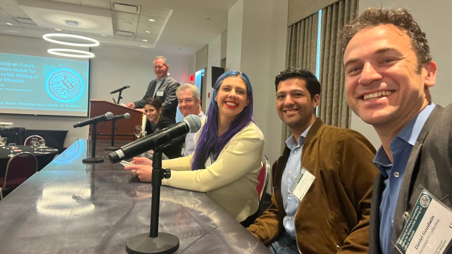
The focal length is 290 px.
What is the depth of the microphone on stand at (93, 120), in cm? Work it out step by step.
Edges: (73, 125), (113, 115)
Real size ≈ 28.9 cm
Apparent size = √((113 - 73)² + (125 - 115)²) = 41 px
Distance = focal length · real size / apparent size = 290 · 28.9 / 41 = 204.4 cm
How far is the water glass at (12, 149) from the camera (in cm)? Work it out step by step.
Edges: (11, 143), (11, 157)
Real size ≈ 20.0 cm
Apparent size = 157 - 143 = 14 px
Distance = focal length · real size / apparent size = 290 · 20.0 / 14 = 414.3 cm
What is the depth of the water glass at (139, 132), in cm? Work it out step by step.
Edges: (138, 125), (139, 138)
Real size ≈ 14.3 cm
Apparent size = √((139 - 138)² + (138 - 125)²) = 13 px
Distance = focal length · real size / apparent size = 290 · 14.3 / 13 = 319.0 cm
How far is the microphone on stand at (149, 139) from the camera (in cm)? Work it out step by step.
Edges: (108, 157), (200, 120)
Real size ≈ 30.3 cm
Apparent size = √((200 - 108)² + (157 - 120)²) = 99 px
Distance = focal length · real size / apparent size = 290 · 30.3 / 99 = 88.8 cm
